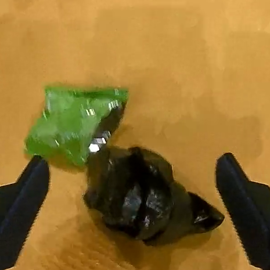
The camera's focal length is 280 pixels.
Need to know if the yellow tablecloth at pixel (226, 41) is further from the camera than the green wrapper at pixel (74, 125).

yep

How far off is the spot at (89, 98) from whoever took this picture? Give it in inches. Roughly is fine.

7 in

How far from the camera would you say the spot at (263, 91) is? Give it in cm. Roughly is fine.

19 cm

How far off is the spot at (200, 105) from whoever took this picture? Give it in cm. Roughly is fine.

19 cm

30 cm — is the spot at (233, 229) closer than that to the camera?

yep

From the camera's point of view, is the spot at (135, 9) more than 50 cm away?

nope

